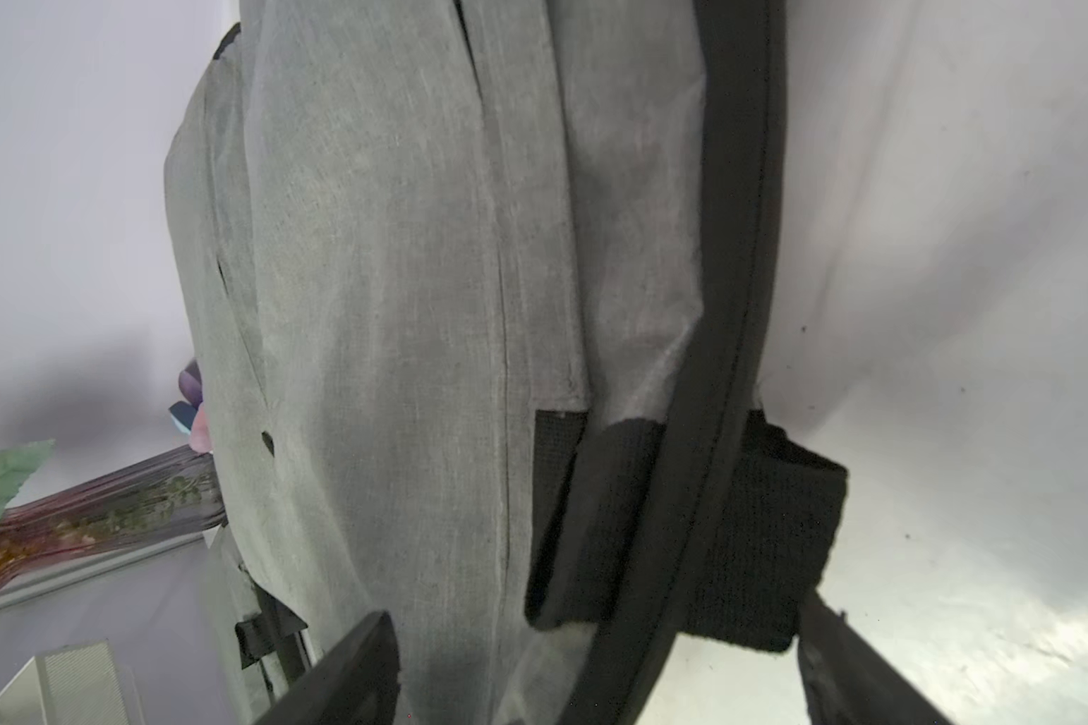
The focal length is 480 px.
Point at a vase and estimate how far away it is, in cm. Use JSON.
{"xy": [155, 501], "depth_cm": 56.1}
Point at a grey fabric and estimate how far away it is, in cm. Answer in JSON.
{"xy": [432, 216], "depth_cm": 13.6}
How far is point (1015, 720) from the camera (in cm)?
11.8
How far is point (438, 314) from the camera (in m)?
0.139
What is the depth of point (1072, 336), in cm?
10.1
